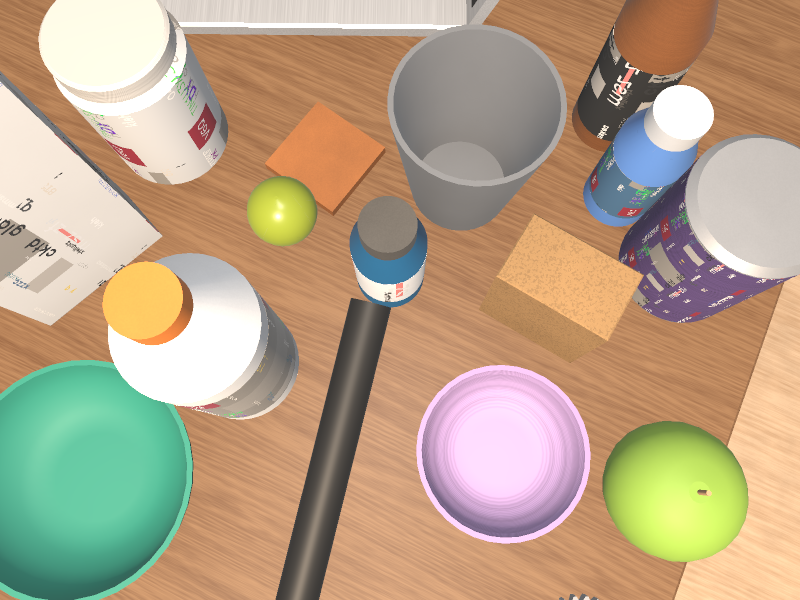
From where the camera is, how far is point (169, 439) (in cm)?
38.7

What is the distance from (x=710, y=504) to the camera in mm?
326

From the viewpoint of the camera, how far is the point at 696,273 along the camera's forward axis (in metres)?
0.34

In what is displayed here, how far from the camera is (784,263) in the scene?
309 mm

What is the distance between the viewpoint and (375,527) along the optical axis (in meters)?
0.39

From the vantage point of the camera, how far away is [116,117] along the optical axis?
0.35 m

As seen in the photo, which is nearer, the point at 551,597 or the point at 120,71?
the point at 120,71

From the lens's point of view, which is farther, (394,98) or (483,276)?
(483,276)

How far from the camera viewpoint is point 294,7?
0.45m

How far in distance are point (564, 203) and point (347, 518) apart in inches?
9.40

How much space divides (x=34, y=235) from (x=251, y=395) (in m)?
0.14

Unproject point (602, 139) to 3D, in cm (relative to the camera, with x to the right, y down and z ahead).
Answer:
(13.0, -10.3, 42.8)

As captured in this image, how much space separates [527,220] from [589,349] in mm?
106

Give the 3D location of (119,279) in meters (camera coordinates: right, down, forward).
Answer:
(-0.106, -0.008, 0.252)

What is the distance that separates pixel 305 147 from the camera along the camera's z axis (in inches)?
17.11

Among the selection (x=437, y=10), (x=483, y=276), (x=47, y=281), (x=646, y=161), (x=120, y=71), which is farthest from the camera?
(x=437, y=10)

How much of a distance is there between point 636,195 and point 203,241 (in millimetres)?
266

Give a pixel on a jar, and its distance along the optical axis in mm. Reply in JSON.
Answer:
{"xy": [136, 85], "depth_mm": 332}
